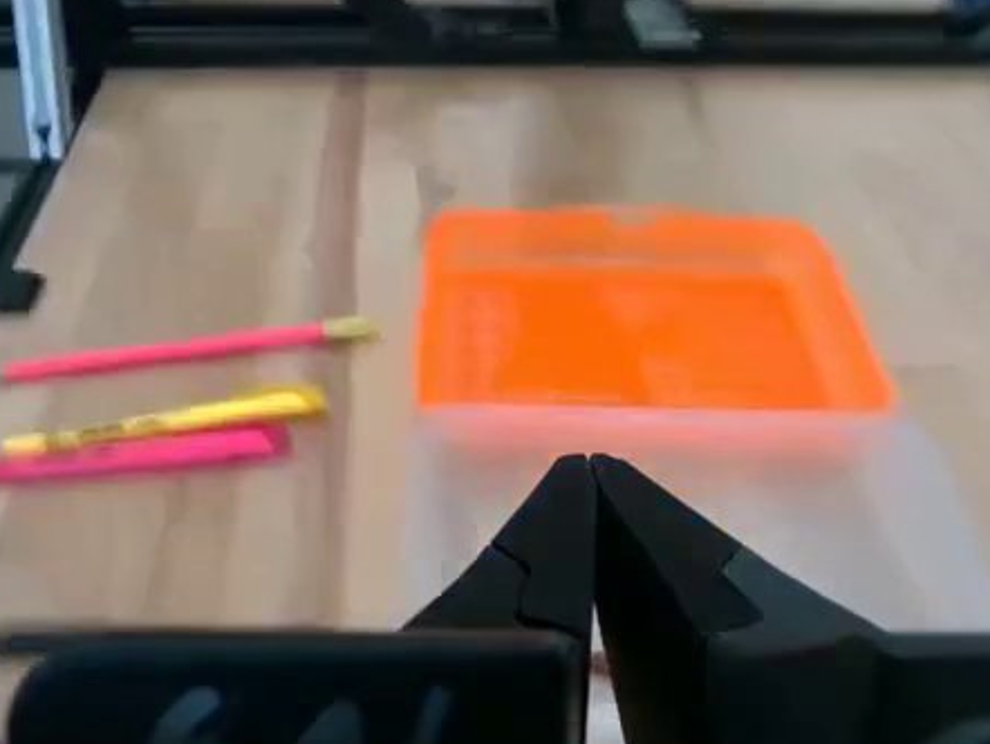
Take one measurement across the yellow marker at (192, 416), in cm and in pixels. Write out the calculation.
Physical size ≈ 13.4 cm
Endpoints: (2, 447), (321, 396)
Apparent size = √((321 - 2)² + (447 - 396)²) = 323 px
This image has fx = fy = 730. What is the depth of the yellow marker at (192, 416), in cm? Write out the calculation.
Distance from the camera = focal length · physical size / apparent size = 730 · 13.4 / 323 = 30.3 cm
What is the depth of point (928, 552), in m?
0.305
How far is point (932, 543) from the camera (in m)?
0.308
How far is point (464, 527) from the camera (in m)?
0.301
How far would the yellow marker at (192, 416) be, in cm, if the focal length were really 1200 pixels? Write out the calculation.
Distance from the camera = focal length · physical size / apparent size = 1200 · 13.4 / 323 = 49.8 cm
